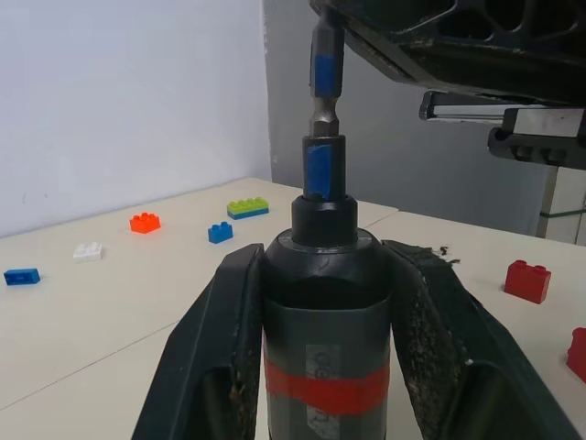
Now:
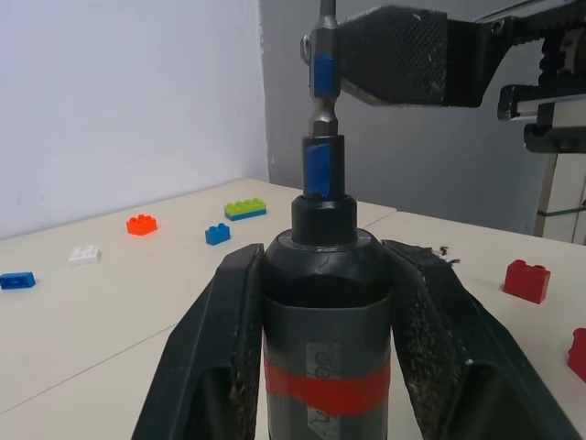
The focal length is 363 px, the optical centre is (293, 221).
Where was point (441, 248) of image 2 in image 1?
[441, 248]
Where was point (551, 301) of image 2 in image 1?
[551, 301]
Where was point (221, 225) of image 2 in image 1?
[223, 223]
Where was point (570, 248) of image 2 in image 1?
[571, 249]
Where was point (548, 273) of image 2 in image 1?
[549, 274]
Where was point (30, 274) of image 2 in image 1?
[35, 270]
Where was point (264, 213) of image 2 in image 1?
[266, 212]
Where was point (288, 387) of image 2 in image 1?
on the gripper
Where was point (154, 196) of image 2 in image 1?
[157, 195]
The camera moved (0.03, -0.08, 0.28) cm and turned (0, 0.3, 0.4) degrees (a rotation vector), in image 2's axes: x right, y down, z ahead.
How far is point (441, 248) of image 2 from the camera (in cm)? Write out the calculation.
Same point in image 1: (441, 248)
Lens distortion: small
Corrected for the turn = (441, 248) rotated by (0, -0.3, -0.4) degrees = (439, 247)
Disparity in x = 439 - 441 = -2 px, too small to triangulate
Estimated depth ≈ 44.1 cm
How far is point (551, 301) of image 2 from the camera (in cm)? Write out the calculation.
Same point in image 1: (551, 301)
Lens distortion: small
Corrected for the turn = (551, 301) rotated by (0, -0.3, -0.4) degrees = (549, 299)
Disparity in x = 549 - 551 = -2 px, too small to triangulate
Estimated depth ≈ 33.0 cm
